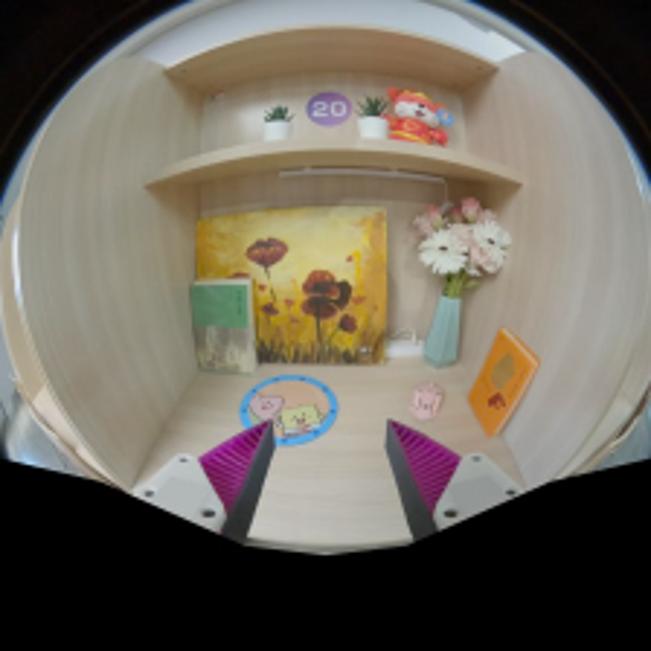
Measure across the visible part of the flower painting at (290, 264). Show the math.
Actual size ≈ 38.5 cm
Edges: (290, 210), (290, 361)
Size in pixels = 361 - 210 = 151 px
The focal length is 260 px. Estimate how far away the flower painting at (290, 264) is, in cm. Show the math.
Distance = focal length · actual size / size in pixels = 260 · 38.5 / 151 = 66.3 cm
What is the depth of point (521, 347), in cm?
36.0
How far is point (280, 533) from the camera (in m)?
0.277
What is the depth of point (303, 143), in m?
0.328
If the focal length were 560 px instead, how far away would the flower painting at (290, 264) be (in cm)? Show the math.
Distance = focal length · actual size / size in pixels = 560 · 38.5 / 151 = 142.8 cm
